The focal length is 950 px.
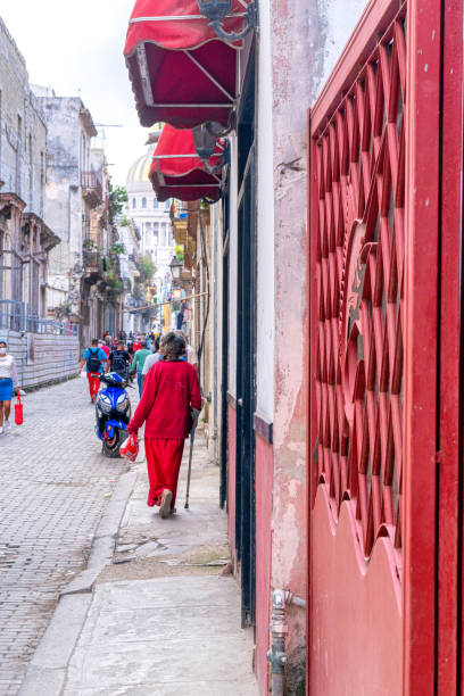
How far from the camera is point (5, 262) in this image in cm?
3325

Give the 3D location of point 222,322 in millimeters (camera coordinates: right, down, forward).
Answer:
(-90, -239, 8875)

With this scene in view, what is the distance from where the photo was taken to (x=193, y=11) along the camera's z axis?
4746mm

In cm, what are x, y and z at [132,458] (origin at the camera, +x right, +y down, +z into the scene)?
(-83, 92, 792)

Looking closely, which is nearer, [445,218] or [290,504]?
[445,218]

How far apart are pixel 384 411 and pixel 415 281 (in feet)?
1.29

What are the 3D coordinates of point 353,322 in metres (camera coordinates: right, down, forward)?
(0.30, -0.06, 2.39)

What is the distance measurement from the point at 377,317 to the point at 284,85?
1.69 m

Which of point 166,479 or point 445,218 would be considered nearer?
point 445,218

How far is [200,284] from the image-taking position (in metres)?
19.7

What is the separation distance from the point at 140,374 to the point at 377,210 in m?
16.3

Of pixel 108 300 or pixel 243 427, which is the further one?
pixel 108 300

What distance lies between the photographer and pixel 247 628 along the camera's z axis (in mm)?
5105

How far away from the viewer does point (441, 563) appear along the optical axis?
5.56 feet

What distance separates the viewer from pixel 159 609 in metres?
5.59

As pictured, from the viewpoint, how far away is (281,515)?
3.38m

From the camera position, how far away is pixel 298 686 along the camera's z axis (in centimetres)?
338

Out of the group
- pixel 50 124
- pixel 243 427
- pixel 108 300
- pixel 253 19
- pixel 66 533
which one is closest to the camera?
pixel 253 19

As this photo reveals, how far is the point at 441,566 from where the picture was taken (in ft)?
5.57

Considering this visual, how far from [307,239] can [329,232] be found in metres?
0.40

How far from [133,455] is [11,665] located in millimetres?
3127

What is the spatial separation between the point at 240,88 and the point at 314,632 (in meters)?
3.22

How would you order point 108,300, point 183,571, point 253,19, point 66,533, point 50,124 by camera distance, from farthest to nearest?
point 108,300
point 50,124
point 66,533
point 183,571
point 253,19
